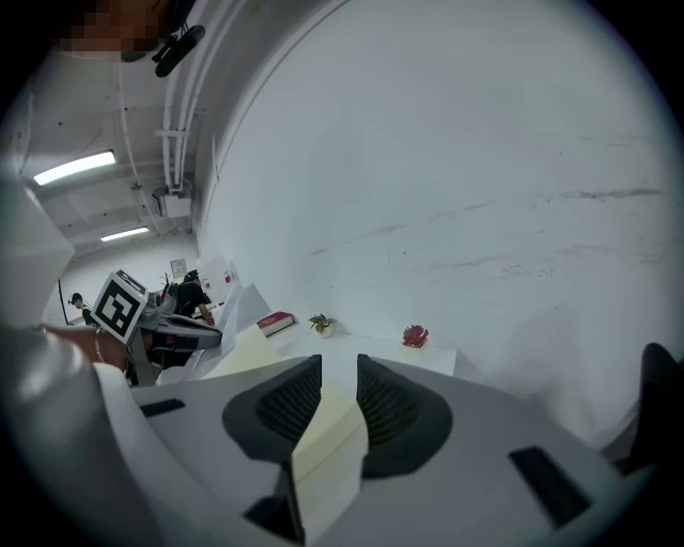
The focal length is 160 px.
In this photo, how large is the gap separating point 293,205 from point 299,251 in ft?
0.595

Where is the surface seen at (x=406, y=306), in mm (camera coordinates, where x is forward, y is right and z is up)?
(388, 164, -83)

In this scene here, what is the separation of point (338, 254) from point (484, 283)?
38.8cm

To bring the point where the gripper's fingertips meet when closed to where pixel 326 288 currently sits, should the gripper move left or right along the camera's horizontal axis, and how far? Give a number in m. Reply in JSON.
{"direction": "left", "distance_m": 0.048}

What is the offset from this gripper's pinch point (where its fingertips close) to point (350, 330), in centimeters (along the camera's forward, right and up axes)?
(43.2, 3.5, -14.6)

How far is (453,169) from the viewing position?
0.250m

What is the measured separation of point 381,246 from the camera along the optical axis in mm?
399

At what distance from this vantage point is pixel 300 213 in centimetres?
56.4

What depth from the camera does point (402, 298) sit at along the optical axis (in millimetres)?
393

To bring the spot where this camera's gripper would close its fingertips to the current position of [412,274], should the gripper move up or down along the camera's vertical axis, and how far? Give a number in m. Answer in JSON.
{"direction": "up", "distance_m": 0.051}

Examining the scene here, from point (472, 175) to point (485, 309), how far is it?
0.887 ft

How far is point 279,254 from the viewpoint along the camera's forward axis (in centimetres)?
72.2

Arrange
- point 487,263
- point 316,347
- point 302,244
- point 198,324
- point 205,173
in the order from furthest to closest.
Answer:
point 205,173 > point 302,244 > point 316,347 > point 487,263 > point 198,324

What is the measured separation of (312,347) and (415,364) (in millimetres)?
333

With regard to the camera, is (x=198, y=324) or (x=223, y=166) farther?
(x=223, y=166)

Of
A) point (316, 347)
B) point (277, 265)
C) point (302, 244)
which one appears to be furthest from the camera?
point (277, 265)

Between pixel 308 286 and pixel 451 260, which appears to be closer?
pixel 451 260

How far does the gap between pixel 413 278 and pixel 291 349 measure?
0.463 metres

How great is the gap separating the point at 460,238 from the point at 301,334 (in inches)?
24.32

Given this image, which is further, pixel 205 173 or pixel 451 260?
pixel 205 173

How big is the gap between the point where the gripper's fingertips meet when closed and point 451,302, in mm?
326

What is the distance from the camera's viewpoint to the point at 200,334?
0.181 meters

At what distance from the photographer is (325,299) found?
0.584 metres

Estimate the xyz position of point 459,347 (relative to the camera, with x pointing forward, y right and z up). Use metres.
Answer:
(0.316, 0.281, -0.179)

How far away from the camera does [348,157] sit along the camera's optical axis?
38.9 cm

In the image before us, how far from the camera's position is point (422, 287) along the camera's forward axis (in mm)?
353

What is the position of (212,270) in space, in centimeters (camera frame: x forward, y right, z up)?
(116.0, -111.1, 2.1)
